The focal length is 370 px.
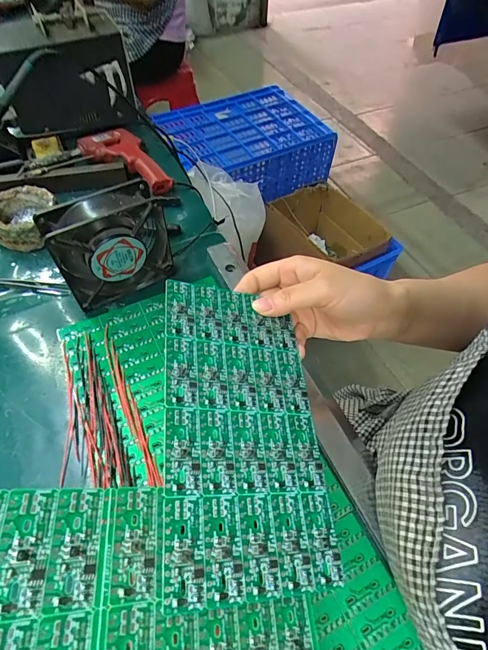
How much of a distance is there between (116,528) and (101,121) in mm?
648

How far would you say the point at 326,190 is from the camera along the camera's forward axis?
1284mm

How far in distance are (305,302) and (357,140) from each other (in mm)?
1844

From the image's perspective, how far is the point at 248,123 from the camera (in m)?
1.242

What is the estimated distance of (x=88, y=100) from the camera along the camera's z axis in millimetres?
592

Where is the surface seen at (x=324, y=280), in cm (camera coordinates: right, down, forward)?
(5.9, -3.3, 27.7)

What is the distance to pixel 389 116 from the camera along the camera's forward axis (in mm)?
1987

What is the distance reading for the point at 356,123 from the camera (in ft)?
6.232

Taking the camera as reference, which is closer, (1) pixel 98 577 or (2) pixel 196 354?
(1) pixel 98 577

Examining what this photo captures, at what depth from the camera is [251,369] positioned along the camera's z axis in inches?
10.00

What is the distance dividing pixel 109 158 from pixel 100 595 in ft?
1.894

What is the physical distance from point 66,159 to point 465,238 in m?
1.468

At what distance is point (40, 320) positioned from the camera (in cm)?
43.3

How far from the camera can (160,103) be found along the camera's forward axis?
4.509ft

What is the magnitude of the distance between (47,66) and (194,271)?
0.352 metres

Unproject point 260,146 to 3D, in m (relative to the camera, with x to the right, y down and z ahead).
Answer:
(0.050, -0.561, 1.174)

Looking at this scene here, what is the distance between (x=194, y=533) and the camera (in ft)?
0.611

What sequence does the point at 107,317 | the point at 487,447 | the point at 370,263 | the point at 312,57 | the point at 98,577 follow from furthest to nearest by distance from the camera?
the point at 312,57 > the point at 370,263 > the point at 107,317 > the point at 487,447 > the point at 98,577

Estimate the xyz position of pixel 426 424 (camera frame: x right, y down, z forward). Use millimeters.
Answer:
(125, 68, 257)

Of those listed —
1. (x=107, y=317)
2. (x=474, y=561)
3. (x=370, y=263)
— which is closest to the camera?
(x=474, y=561)

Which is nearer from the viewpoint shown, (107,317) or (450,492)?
(450,492)

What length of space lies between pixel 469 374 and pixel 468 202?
5.632ft
